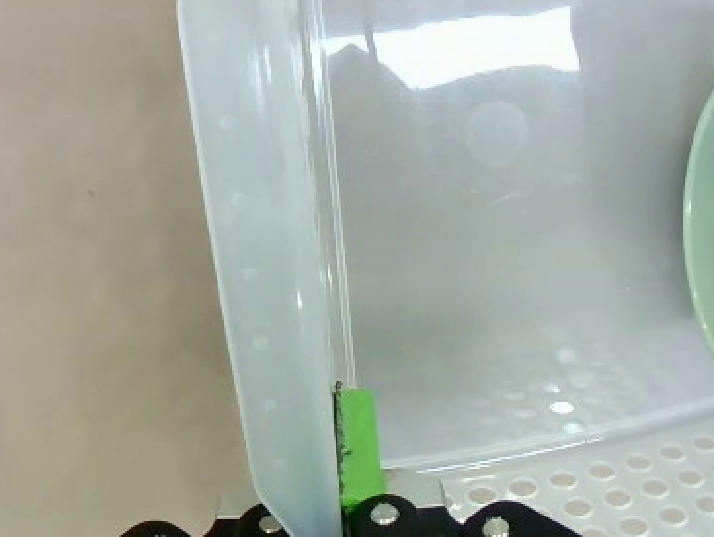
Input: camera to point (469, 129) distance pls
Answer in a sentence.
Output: From the lens, point (469, 129) is about 6.3 inches away.
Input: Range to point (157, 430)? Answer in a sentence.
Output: The camera is separated from point (157, 430) by 7.3 inches.
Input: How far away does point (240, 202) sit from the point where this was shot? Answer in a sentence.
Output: The camera is separated from point (240, 202) by 3.3 inches.
